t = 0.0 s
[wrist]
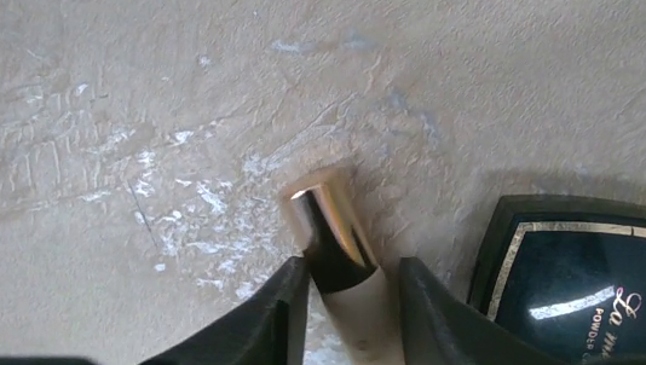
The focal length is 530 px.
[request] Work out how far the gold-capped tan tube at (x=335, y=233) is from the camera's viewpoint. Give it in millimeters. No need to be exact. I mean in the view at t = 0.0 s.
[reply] 140
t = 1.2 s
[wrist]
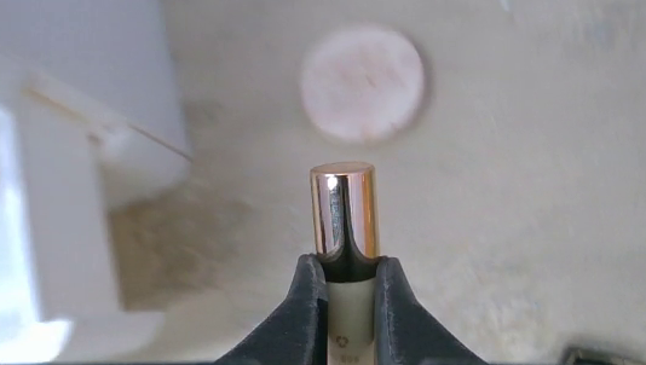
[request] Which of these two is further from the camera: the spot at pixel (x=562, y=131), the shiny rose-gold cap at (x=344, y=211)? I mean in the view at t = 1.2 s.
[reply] spot at pixel (x=562, y=131)
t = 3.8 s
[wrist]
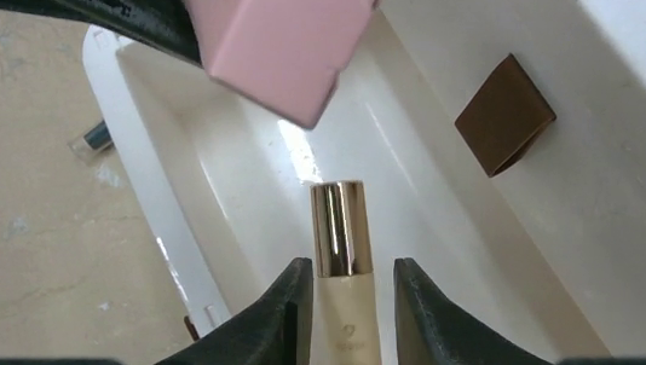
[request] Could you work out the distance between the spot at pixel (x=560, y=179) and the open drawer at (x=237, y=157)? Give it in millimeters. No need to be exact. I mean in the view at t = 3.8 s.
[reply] 173
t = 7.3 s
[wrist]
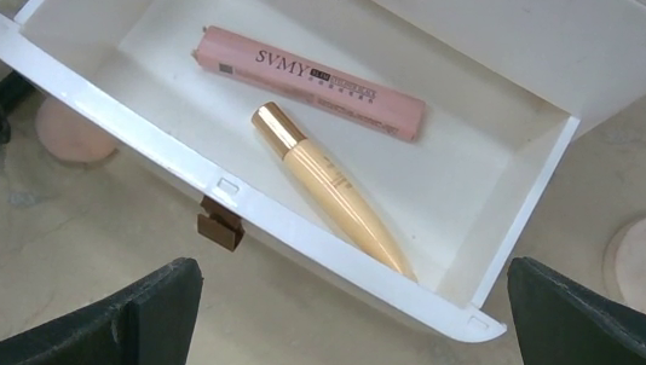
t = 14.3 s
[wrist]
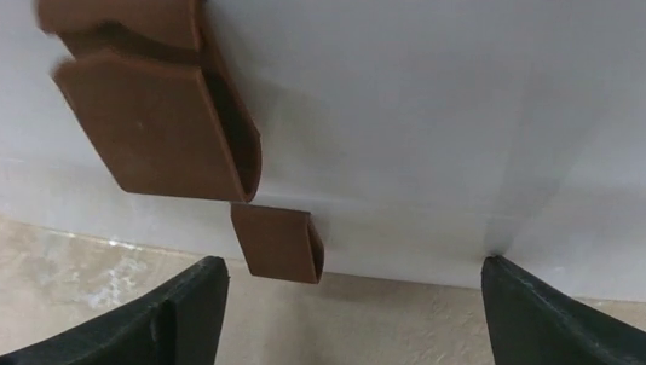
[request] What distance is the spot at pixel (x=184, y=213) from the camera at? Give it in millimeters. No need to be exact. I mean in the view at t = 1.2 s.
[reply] 392
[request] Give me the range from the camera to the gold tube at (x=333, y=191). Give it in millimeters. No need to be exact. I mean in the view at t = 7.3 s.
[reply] 279
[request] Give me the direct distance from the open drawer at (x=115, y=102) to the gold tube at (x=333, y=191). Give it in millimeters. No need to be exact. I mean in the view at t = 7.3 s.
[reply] 112
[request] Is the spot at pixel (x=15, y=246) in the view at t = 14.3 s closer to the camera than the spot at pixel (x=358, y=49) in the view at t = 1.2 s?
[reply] yes
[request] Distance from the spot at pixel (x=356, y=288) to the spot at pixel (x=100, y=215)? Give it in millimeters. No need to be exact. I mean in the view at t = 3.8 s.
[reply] 261
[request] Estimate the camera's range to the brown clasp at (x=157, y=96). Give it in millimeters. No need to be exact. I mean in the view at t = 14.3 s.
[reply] 68
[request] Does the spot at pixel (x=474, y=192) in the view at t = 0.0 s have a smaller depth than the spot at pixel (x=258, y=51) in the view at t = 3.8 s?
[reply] no
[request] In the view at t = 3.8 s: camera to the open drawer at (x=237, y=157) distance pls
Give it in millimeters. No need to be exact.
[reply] 273
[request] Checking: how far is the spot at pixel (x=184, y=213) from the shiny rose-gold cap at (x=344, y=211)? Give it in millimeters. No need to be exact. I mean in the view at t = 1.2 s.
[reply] 284
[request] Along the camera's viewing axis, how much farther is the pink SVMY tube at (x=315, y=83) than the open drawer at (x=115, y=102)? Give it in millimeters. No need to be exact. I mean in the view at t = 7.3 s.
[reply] 58
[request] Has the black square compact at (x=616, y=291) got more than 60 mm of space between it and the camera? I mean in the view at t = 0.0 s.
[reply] yes
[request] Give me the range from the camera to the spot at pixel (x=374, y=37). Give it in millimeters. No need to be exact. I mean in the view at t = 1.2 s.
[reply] 374
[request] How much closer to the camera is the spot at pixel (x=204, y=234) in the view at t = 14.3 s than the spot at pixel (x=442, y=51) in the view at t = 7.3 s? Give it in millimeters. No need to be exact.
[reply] 143
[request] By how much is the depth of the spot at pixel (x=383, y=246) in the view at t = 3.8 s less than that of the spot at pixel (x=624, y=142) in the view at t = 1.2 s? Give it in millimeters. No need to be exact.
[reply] 77
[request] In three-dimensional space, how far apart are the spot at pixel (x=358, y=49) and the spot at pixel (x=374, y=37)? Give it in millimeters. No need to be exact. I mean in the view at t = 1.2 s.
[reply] 14
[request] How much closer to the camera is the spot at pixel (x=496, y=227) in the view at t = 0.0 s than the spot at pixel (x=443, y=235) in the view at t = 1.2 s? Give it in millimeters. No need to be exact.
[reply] 204
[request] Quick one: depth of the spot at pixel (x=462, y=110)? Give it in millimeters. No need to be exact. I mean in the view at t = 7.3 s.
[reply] 308
